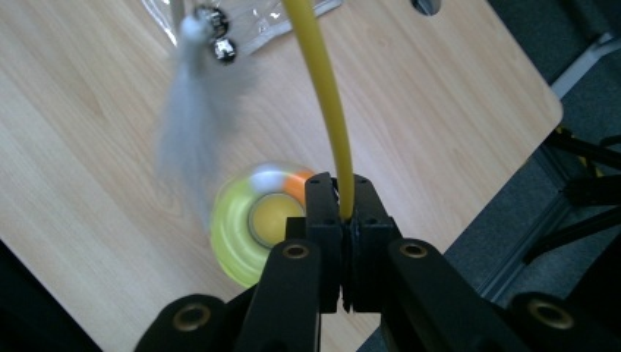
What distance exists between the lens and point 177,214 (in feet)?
0.988

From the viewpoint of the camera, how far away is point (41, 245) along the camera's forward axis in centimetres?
27.0

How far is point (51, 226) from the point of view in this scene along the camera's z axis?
0.899ft

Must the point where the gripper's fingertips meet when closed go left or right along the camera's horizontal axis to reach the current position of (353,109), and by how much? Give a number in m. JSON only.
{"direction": "right", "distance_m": 0.041}

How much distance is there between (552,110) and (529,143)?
68mm

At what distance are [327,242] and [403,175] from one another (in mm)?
309

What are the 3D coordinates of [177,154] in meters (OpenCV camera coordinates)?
(-0.128, -0.020, 0.308)

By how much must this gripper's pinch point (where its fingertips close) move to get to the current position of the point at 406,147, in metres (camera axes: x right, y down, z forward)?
(0.105, -0.040, 0.264)

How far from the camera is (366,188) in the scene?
0.104 m

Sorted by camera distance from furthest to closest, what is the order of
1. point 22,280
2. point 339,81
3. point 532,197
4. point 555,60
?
point 555,60
point 532,197
point 339,81
point 22,280

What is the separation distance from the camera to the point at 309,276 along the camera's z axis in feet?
0.208

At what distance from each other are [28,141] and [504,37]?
0.565 meters

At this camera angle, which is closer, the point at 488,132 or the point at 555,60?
the point at 488,132

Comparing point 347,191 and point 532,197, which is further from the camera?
point 532,197

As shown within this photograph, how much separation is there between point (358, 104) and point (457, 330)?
0.336 m

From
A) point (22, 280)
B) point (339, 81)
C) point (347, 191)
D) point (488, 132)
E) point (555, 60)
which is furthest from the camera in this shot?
point (555, 60)

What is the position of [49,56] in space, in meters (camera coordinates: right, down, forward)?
(-0.239, -0.109, 0.289)

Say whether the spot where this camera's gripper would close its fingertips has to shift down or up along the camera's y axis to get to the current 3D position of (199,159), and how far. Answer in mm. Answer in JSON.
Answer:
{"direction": "up", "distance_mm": 23}

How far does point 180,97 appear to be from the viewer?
31.5 centimetres

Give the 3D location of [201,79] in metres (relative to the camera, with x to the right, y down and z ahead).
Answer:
(-0.110, -0.097, 0.322)

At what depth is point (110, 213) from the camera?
287 millimetres

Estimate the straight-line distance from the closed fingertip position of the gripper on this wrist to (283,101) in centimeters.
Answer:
24.8

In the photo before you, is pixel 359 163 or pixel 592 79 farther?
pixel 592 79

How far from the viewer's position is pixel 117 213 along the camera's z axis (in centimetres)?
28.8

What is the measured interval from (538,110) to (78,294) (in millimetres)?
574

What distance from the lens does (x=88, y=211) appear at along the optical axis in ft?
0.926

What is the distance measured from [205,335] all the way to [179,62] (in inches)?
12.70
